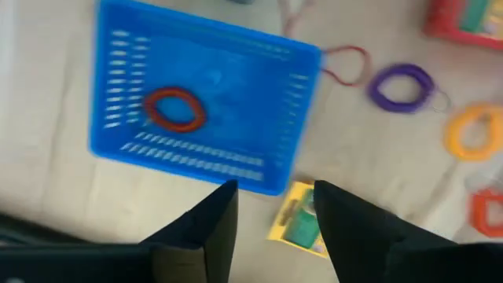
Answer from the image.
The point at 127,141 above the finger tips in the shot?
yes
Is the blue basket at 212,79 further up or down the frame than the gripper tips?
up
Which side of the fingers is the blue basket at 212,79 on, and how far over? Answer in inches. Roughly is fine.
2 inches left
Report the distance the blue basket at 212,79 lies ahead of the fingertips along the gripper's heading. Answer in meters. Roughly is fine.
0.14 meters
